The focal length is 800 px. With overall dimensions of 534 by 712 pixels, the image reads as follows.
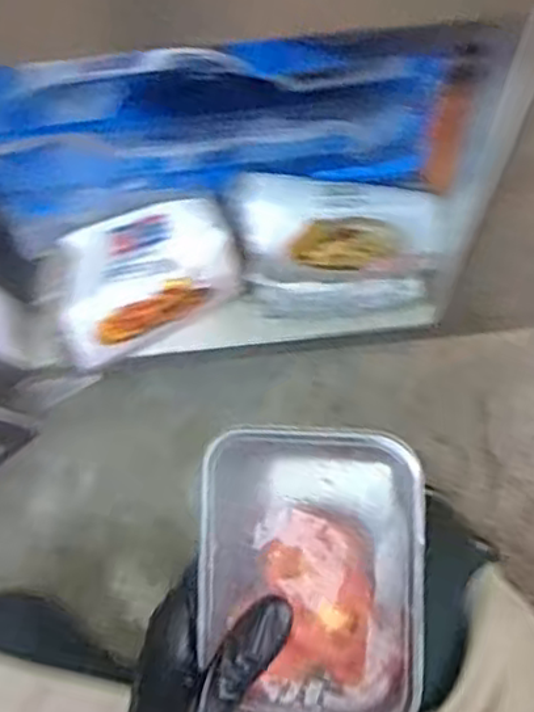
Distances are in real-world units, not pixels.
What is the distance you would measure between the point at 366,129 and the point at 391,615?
1.111 feet

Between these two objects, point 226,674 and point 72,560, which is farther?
point 72,560

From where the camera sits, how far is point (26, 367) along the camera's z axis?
0.761m

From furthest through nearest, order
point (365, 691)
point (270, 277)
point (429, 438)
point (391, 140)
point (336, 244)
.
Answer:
point (429, 438) > point (270, 277) > point (336, 244) > point (391, 140) > point (365, 691)

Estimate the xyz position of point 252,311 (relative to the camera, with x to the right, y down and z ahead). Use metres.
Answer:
(-0.012, -0.044, 0.759)

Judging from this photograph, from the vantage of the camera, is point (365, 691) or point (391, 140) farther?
point (391, 140)

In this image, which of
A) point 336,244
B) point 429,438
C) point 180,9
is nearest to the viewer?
point 180,9

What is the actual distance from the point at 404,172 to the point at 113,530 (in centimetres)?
56.5

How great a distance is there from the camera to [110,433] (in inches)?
37.53

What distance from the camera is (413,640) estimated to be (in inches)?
14.79

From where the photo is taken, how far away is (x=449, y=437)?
90.8 centimetres

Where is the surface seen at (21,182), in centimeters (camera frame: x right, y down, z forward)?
(-18.5, -13.3, 61.6)

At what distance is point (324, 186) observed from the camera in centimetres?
60.6

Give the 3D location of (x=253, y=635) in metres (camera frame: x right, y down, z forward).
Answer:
(-0.005, 0.126, 0.387)

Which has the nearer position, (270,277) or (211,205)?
(211,205)

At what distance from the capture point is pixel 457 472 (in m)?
0.873

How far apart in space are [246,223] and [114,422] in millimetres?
400

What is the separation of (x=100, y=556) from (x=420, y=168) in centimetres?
59.9

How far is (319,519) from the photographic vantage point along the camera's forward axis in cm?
38.9

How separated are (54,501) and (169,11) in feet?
2.008

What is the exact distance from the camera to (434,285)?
0.714 m

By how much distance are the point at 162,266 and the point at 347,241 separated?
15.5 cm

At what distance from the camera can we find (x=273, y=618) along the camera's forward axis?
1.274 ft
